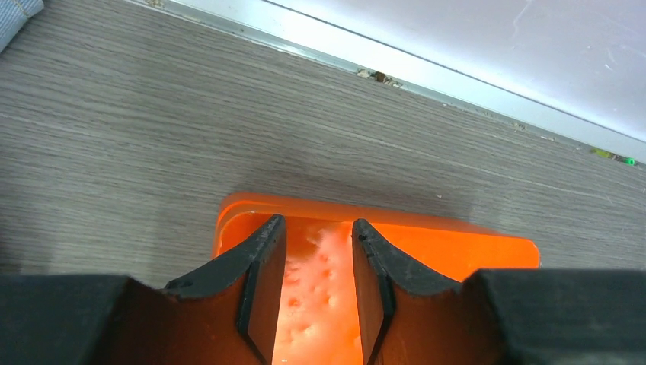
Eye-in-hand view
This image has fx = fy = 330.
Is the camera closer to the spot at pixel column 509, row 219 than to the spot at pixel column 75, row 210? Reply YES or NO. NO
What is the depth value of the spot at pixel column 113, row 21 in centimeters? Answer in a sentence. Seen from the camera, the spot at pixel column 113, row 21 lies at a depth of 18.9 centimeters.
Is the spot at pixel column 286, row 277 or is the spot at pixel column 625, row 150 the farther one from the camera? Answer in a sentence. Of the pair the spot at pixel column 286, row 277 and the spot at pixel column 625, row 150, the one farther out is the spot at pixel column 625, row 150.
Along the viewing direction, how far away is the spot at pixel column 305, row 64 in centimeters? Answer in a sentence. The spot at pixel column 305, row 64 sits 22.3 centimeters from the camera.
